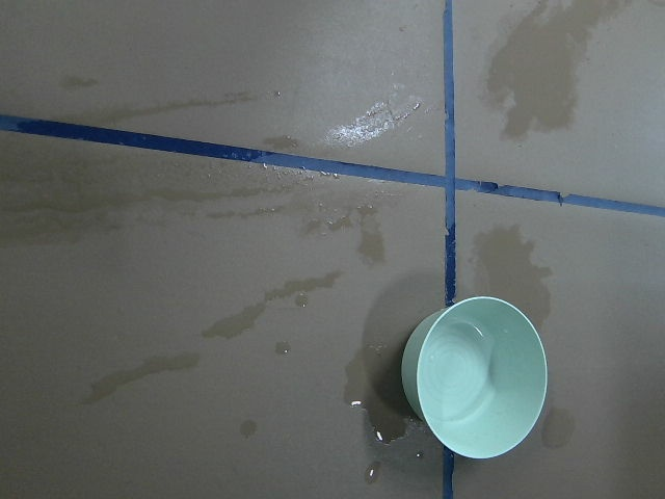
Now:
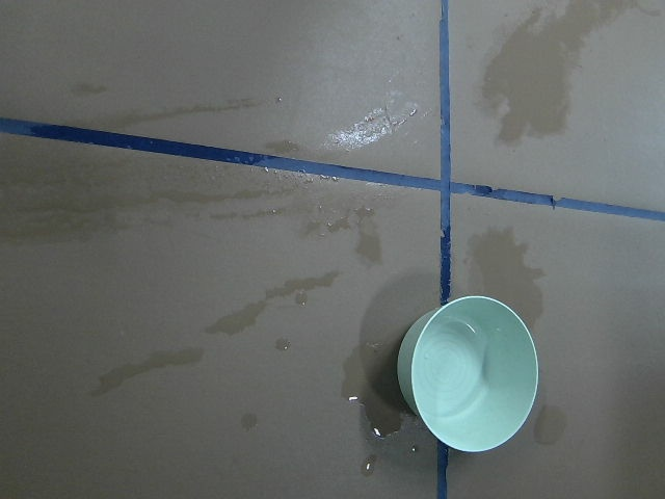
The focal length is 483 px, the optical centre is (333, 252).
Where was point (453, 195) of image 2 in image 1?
[458, 192]
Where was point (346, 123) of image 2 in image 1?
[347, 117]
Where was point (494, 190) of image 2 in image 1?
[500, 187]
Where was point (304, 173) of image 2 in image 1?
[304, 169]
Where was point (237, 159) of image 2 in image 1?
[234, 155]
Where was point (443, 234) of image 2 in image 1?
[447, 232]
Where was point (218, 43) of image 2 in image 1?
[214, 34]
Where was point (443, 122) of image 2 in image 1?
[447, 116]
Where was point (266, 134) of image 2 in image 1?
[264, 129]
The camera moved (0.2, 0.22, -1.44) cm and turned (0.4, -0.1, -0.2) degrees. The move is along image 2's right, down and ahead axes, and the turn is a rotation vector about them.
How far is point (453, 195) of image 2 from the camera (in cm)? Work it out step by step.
Match in image 1: (458, 192)
Lens distortion: small
Without the rotation = (458, 192) rotated by (-0.4, 0.1, 0.2) degrees = (459, 196)
Parallax in x = 459 − 453 = 6 px, too small to triangulate
Depth ≈ 43.9 cm
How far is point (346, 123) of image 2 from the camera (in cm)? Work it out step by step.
Match in image 1: (347, 117)
Lens distortion: small
Without the rotation = (347, 117) rotated by (-0.4, 0.1, 0.2) degrees = (348, 121)
Parallax in x = 348 − 346 = 2 px, too small to triangulate
Depth ≈ 40.7 cm
